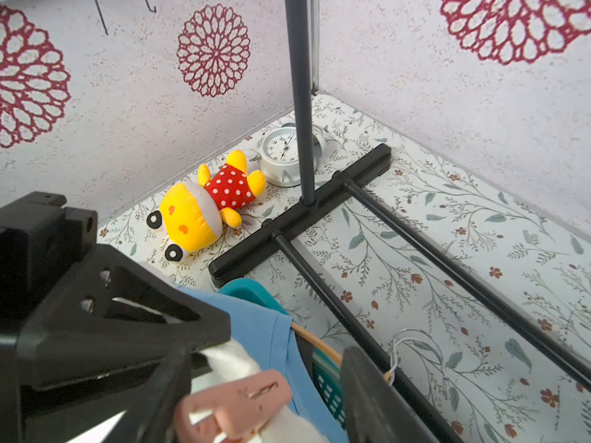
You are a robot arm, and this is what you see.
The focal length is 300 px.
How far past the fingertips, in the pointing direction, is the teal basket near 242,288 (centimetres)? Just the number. 21.1
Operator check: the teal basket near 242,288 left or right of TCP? left
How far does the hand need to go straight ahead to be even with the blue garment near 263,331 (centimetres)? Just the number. 14.9
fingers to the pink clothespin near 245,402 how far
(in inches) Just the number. 1.0
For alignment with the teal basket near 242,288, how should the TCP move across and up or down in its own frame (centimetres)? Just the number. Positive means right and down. (-3.2, 16.5)
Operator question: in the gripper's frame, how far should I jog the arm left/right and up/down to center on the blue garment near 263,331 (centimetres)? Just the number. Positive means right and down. (-0.6, 16.0)
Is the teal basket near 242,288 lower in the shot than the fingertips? no
